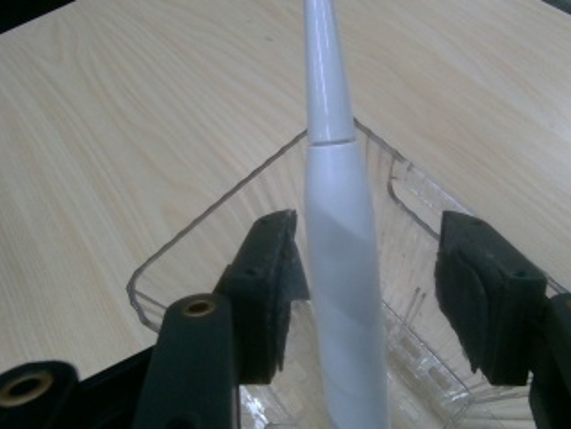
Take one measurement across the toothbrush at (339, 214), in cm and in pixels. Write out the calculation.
True size ≈ 1.6 cm
Endpoints: (305, 217), (372, 212)
Size in the image = √((372 − 305)² + (217 − 212)²) = 67 px
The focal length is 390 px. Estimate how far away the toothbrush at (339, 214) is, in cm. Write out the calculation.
Depth = focal length × true size ÷ size in the image = 390 × 1.6 ÷ 67 = 9.3 cm
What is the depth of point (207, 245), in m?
0.242
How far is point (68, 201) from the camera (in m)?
0.266
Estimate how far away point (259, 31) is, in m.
0.345
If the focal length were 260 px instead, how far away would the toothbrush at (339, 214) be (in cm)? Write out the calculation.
Depth = focal length × true size ÷ size in the image = 260 × 1.6 ÷ 67 = 6.2 cm
